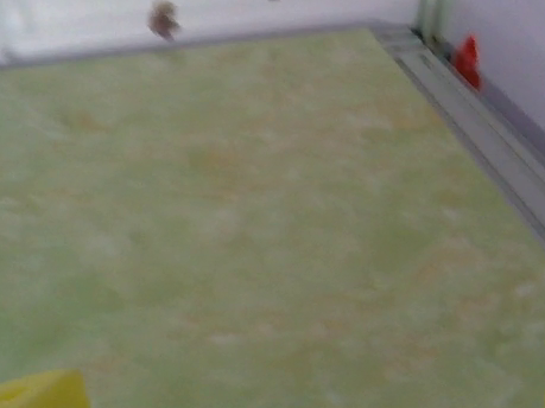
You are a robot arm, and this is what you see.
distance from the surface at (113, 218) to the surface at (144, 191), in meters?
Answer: I'd say 0.031 m.
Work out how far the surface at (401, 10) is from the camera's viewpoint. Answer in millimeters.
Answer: Looks like 560 mm.
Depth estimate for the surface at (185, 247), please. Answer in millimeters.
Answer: That's 305 mm.
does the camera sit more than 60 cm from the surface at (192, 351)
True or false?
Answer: false
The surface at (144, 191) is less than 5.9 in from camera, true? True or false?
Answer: false
